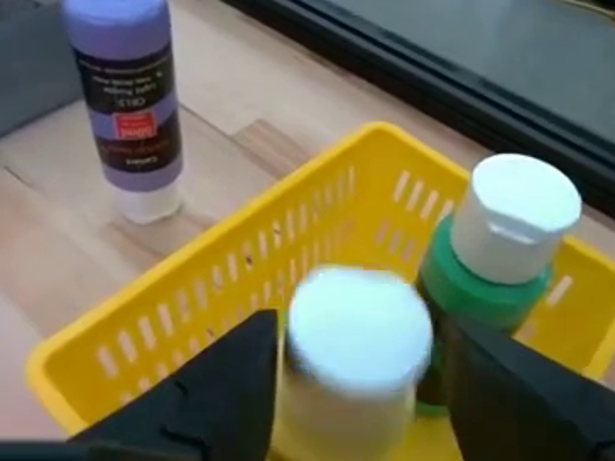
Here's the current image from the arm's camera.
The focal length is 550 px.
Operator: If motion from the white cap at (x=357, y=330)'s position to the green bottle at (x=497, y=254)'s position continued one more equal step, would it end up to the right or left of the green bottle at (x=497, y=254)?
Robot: right
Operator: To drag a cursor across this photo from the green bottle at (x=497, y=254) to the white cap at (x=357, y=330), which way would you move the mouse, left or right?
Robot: left
